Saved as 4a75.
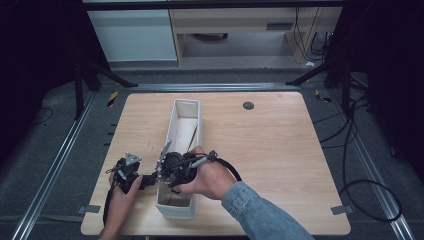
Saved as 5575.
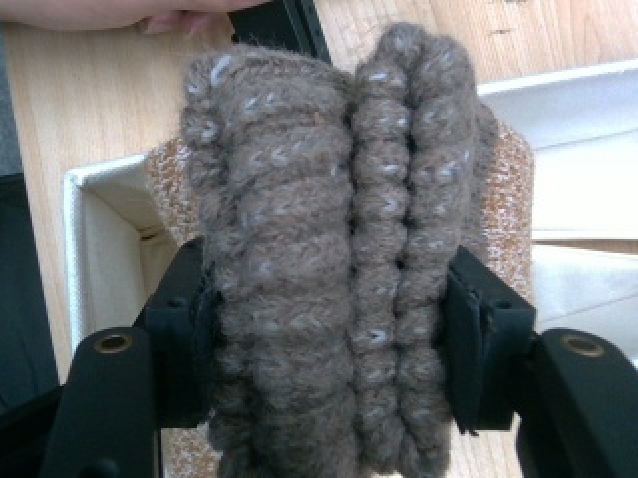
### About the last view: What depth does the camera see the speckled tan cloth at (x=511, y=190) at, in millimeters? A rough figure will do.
~122 mm.

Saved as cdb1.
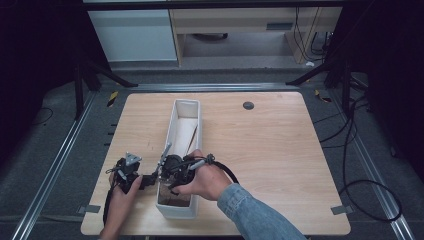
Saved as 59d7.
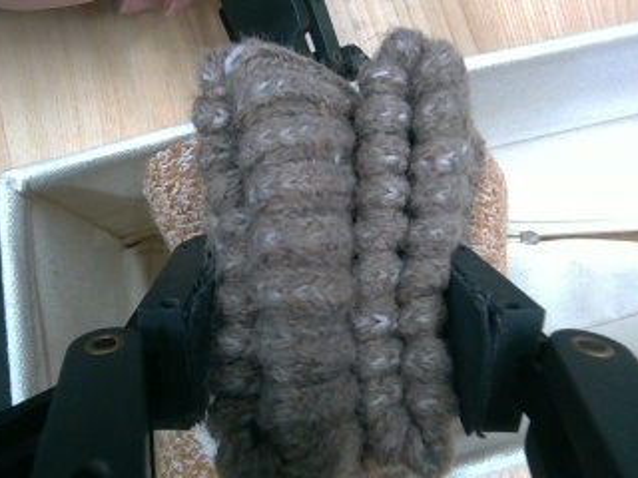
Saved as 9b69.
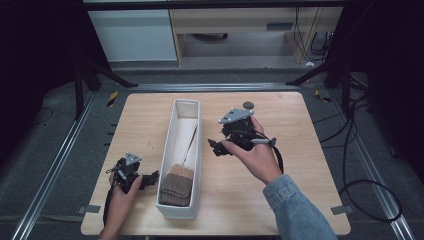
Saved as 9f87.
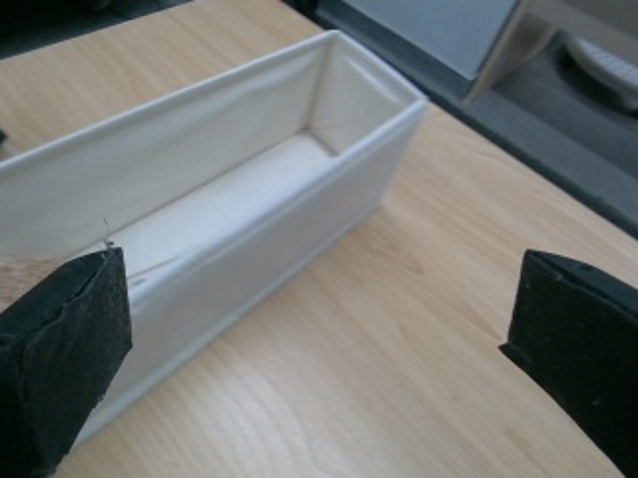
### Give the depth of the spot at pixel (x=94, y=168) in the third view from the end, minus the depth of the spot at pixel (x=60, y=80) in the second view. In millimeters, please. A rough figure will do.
-118 mm.

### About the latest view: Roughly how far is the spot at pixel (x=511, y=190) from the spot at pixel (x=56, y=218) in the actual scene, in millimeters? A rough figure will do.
~381 mm.

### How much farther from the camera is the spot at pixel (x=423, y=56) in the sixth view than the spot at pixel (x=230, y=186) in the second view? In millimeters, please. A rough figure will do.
1483 mm.

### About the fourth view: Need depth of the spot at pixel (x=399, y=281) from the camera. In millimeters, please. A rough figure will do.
~84 mm.

